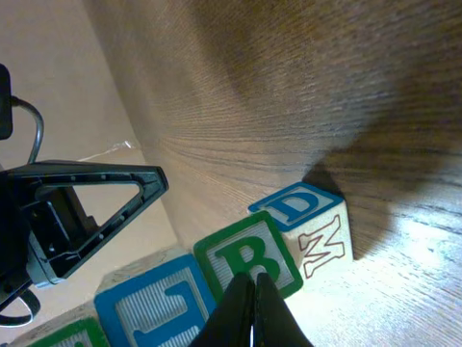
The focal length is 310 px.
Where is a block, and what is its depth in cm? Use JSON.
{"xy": [245, 249], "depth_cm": 10.2}
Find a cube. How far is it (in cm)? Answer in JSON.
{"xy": [155, 308], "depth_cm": 9.0}
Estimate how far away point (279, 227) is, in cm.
10.9
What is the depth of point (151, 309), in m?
0.09
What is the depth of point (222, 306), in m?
0.07
